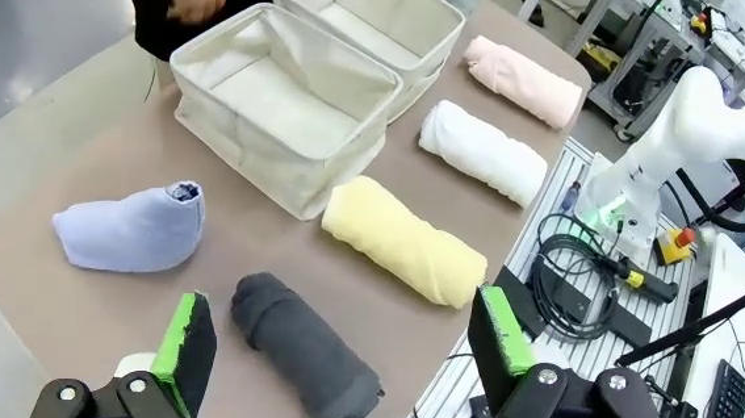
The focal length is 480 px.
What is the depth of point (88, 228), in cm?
52.5
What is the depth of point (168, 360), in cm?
10.6
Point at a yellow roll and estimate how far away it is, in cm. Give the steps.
Pixel: (405, 241)
Edges: (385, 270), (419, 219)
Size in the image = √((419 - 385)² + (270 - 219)²) = 61 px
Real size ≈ 8.1 cm
Depth = focal length · real size / size in the image = 480 · 8.1 / 61 = 63.7 cm
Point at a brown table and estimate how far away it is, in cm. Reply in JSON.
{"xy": [36, 293], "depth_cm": 52.4}
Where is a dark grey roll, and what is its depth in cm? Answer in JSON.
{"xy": [305, 350], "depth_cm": 49.3}
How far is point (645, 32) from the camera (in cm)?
180.7
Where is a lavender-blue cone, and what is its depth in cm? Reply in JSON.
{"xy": [134, 228], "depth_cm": 49.8}
